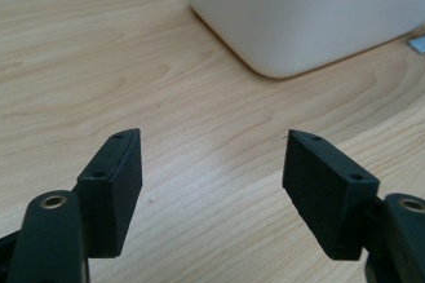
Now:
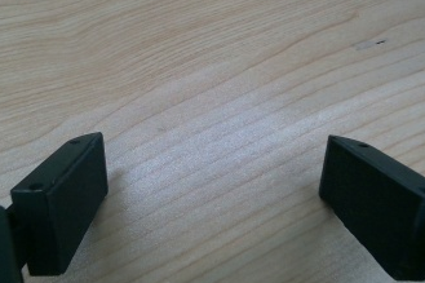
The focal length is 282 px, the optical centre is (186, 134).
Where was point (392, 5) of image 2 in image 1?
[293, 110]
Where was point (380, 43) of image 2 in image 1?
[285, 137]
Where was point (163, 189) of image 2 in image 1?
[152, 241]
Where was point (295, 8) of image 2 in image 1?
[233, 113]
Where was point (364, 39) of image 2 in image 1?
[276, 135]
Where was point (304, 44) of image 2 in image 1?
[238, 139]
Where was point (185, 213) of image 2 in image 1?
[166, 256]
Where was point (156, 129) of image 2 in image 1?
[147, 202]
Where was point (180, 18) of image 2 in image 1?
[158, 122]
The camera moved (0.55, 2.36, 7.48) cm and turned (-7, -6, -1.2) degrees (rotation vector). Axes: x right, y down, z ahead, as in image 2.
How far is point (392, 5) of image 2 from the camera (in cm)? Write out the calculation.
Same point in image 1: (293, 110)
Lens distortion: small
Without the rotation = (293, 110) rotated by (7, 6, 1.2) degrees = (332, 75)
Disparity in y = 75 − 5 = 70 px
Pixels from centre = 75 − 134 = -59 px
Depth = (focal length × move down − pixels from centre × move ahead) ÷ disparity = (282 × 2.36 − (-59) × 7.48) ÷ 70 = (665.52 − (-441.32)) ÷ 70 = 1106.84 ÷ 70 = 15.8 cm
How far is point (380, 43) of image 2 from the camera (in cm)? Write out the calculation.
Same point in image 1: (285, 137)
Lens distortion: small
Without the rotation = (285, 137) rotated by (7, 6, 1.2) degrees = (321, 104)
Disparity in y = 104 − 43 = 61 px
Pixels from centre = 104 − 134 = -30 px
Depth = (focal length × move down − pixels from centre × move ahead) ÷ disparity = (282 × 2.36 − (-30) × 7.48) ÷ 61 = (665.52 − (-224.4)) ÷ 61 = 889.92 ÷ 61 = 14.6 cm
